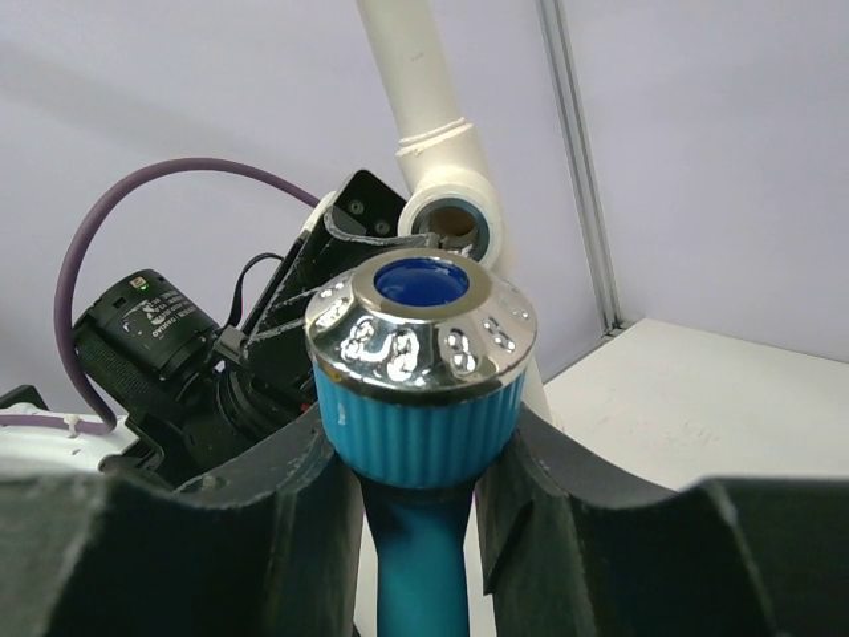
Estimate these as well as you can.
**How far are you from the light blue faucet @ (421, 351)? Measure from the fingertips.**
Roughly 0.070 m.

